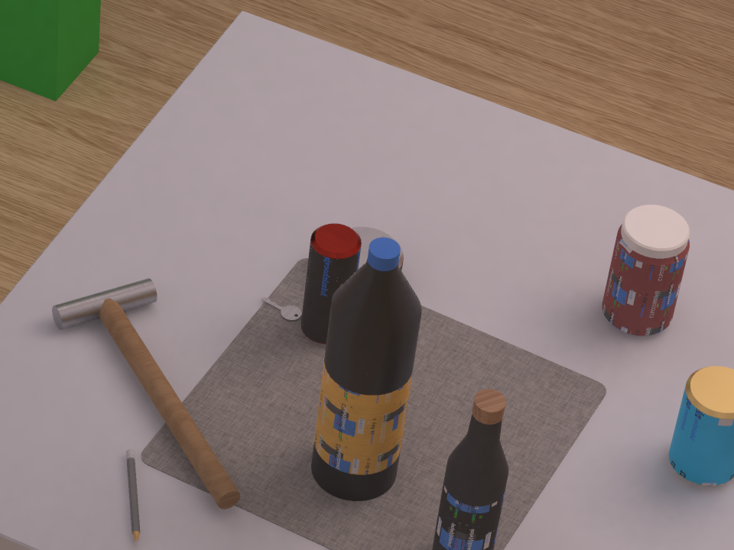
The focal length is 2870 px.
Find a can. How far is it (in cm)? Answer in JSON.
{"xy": [327, 275], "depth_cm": 298.1}
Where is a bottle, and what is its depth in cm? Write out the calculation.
Pixel: (475, 481)
Endpoints: (447, 466), (507, 478)
Size in pixels = sqrt((507 - 447)^2 + (478 - 466)^2) = 61 px
True size: about 5.8 cm
Distance = focal length * true size / size in pixels = 2870 * 5.8 / 61 = 272.9 cm
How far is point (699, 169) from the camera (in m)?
4.358
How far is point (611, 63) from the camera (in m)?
4.522
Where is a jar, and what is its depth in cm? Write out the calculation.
Pixel: (646, 270)
Endpoints: (630, 334), (661, 206)
Size in pixels = sqrt((661 - 630)^2 + (334 - 206)^2) = 132 px
True size: about 14.5 cm
Distance = focal length * true size / size in pixels = 2870 * 14.5 / 132 = 315.3 cm
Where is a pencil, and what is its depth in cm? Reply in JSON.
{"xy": [133, 494], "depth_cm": 286.7}
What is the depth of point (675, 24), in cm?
461.0
